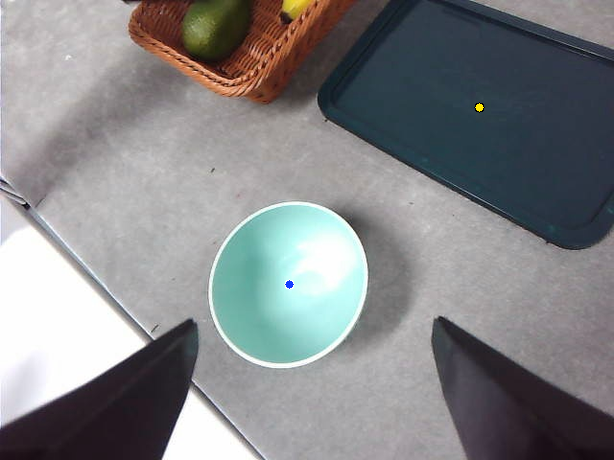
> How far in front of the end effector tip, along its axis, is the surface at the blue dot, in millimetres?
217 mm or so.
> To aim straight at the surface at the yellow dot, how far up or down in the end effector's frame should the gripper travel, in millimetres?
The surface at the yellow dot is 35 mm up.
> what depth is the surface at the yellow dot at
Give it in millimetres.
That's 369 mm.
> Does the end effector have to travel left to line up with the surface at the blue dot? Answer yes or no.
yes
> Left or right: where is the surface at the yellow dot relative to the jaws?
That's right.
